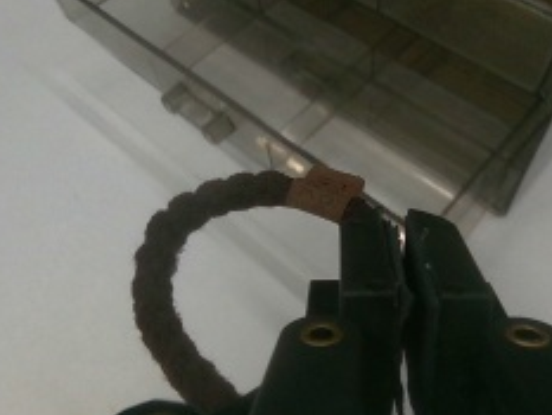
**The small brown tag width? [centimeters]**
1.1

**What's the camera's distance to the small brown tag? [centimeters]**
9.9

